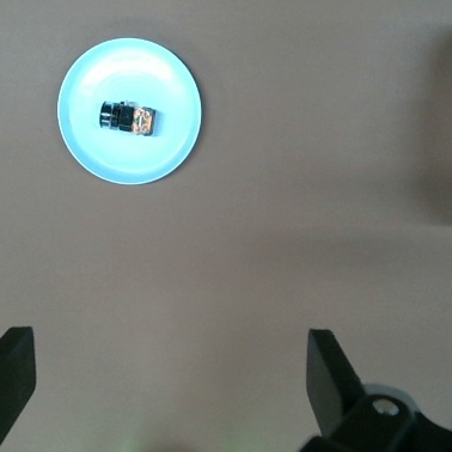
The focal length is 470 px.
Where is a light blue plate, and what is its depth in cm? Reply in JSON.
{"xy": [136, 72], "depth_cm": 59.8}
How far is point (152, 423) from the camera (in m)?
0.680
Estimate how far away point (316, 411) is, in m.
0.135
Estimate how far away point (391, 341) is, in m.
0.641
